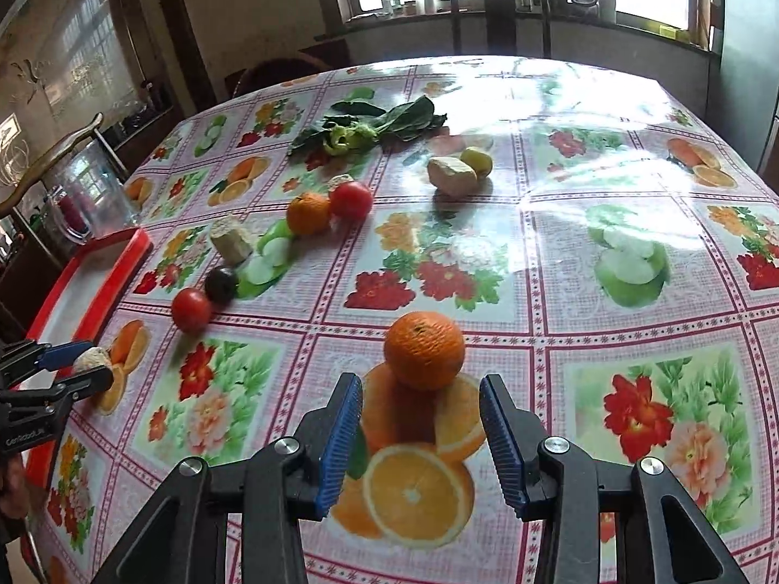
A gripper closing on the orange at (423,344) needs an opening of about 35 millimeters.
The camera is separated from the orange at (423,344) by 137 millimeters.
